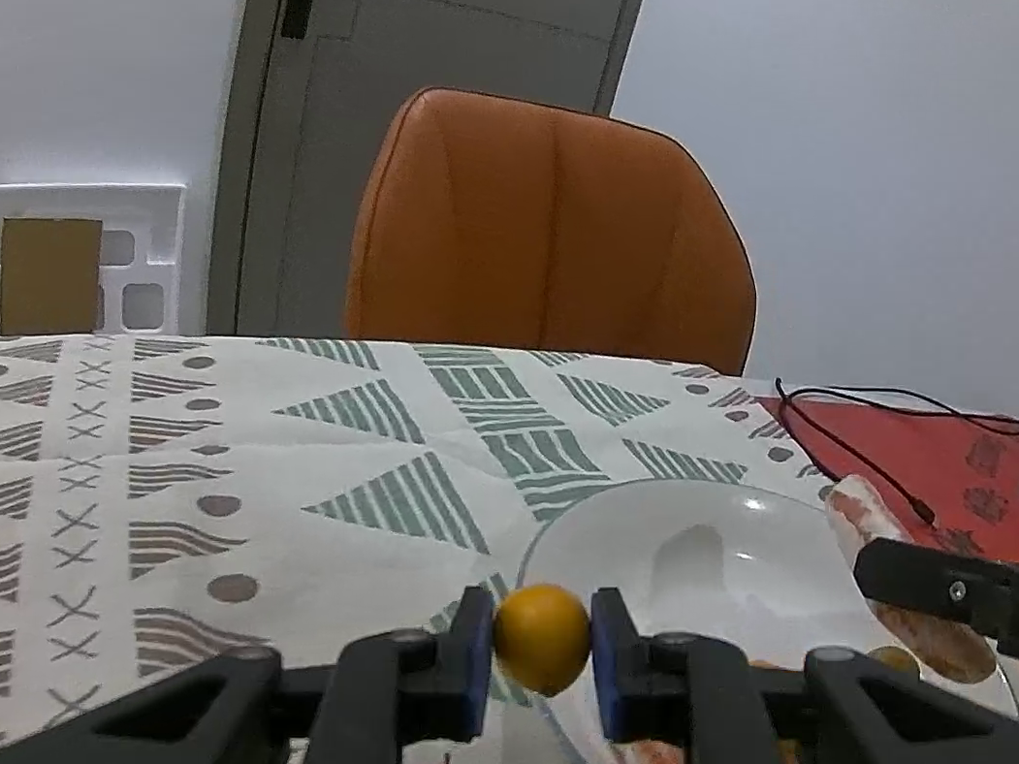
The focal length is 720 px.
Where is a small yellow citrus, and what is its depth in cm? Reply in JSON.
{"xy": [540, 624], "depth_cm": 12.9}
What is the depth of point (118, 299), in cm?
137.5
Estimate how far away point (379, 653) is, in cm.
9.6
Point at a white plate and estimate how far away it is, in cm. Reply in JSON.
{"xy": [749, 567], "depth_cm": 31.0}
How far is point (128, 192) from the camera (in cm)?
128.8
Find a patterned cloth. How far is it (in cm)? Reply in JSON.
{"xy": [17, 532], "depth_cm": 22.6}
